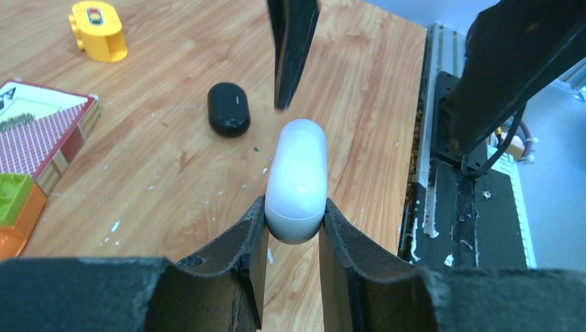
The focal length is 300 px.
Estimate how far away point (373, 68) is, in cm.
43.4
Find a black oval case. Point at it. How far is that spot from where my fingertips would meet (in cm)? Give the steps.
Where the fingertips would meet: at (295, 203), depth: about 14.9 cm
Black oval case: at (229, 113), depth: about 27.7 cm
Forward = object depth - fingertip depth = 27.7 - 14.9 = 12.8 cm
Right of the fingertips: about -6.3 cm
Down from the fingertips: about -6.8 cm
Straight-line distance = sqrt(forward^2 + right^2 + down^2) = sqrt(12.8^2 + (-6.3)^2 + (-6.8)^2) = 15.8 cm
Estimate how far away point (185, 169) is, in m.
0.26
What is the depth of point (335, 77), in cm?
39.6
